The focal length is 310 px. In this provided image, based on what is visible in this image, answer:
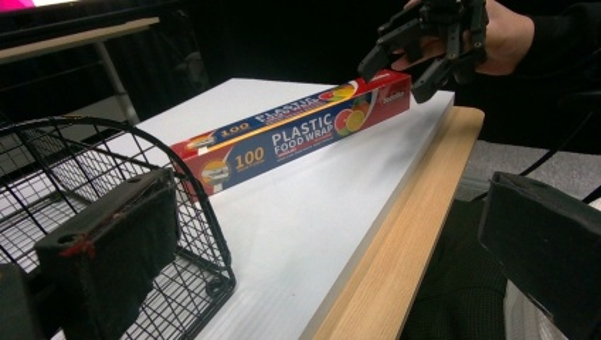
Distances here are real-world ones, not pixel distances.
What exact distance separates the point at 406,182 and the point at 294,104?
17.2cm

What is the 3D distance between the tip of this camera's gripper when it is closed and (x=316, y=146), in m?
0.292

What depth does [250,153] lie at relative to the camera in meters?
0.355

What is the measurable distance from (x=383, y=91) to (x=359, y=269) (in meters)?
0.258

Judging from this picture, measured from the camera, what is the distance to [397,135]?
0.408m

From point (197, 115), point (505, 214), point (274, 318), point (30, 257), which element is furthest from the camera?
point (197, 115)

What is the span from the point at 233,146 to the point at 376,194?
0.162 m

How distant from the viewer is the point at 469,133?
0.421 m

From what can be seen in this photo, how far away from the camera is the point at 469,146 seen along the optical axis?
397mm

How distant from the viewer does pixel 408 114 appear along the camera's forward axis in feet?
1.500

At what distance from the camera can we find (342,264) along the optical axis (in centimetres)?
24.6

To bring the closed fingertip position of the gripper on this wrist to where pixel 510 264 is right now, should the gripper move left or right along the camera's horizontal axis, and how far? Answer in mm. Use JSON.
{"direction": "right", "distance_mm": 46}

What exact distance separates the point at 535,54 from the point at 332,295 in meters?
0.359

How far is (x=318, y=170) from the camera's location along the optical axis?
36.3 cm

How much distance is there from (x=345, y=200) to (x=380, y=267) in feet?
0.249

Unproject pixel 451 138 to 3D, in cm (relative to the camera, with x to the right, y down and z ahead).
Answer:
(20.6, -4.4, 41.8)

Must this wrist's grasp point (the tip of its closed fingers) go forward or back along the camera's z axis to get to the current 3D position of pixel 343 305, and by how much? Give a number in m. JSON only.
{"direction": "forward", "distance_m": 0.124}

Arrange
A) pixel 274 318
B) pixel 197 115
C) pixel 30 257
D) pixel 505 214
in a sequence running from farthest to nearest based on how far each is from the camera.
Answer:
pixel 197 115
pixel 30 257
pixel 274 318
pixel 505 214

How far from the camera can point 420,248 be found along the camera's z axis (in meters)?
0.272

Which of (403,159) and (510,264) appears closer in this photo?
(510,264)

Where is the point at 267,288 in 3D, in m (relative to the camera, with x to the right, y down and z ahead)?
(-0.026, 0.091, 0.237)

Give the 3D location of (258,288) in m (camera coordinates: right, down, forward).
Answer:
(-0.033, 0.091, 0.238)

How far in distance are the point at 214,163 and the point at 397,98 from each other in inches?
10.75

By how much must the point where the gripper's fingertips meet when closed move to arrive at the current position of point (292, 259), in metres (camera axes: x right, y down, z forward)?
(-0.016, 0.067, 0.143)

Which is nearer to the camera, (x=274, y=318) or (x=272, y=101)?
(x=274, y=318)

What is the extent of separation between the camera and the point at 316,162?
0.380 m
